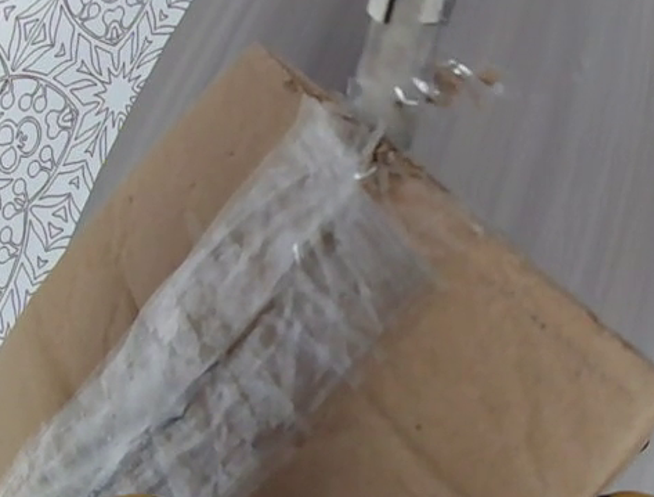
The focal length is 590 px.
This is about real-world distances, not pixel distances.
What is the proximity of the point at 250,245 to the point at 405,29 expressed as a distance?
5.5 cm

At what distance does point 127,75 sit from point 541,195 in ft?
1.247

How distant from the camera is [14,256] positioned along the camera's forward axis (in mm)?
434

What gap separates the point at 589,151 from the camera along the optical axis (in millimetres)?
259

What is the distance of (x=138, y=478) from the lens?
119 millimetres

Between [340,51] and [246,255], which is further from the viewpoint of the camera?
[340,51]

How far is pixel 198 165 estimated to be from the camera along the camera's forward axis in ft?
0.474

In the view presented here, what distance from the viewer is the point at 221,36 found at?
1.442 ft

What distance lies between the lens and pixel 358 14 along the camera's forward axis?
370mm

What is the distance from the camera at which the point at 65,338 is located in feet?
0.482

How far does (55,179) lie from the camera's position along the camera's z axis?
452 millimetres

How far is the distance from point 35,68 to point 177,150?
0.349 metres

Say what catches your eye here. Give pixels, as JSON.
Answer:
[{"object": "tape", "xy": [231, 321]}, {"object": "box", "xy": [451, 404]}]

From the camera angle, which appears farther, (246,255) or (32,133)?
(32,133)

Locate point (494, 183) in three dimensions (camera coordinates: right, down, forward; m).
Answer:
(0.082, -0.032, 0.279)

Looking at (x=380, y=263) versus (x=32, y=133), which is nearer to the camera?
(x=380, y=263)

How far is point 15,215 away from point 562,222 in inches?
15.94

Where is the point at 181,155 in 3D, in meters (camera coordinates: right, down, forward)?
(-0.038, -0.024, 0.149)
